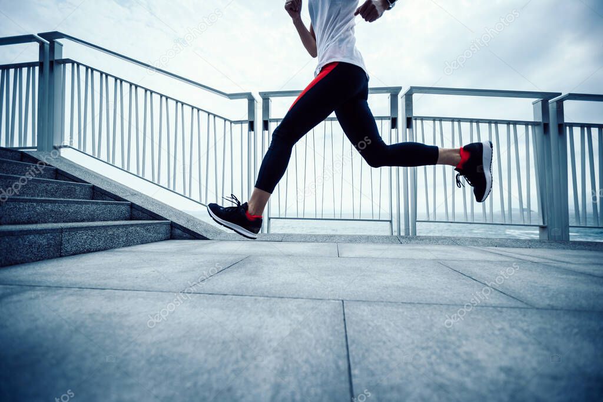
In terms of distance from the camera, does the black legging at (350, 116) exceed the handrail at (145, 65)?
no
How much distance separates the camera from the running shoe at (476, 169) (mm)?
1405 mm
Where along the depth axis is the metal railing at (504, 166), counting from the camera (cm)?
220.4 cm
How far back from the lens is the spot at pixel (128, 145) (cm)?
232.7 cm
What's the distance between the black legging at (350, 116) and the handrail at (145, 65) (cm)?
187.6 cm
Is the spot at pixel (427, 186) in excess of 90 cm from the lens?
yes
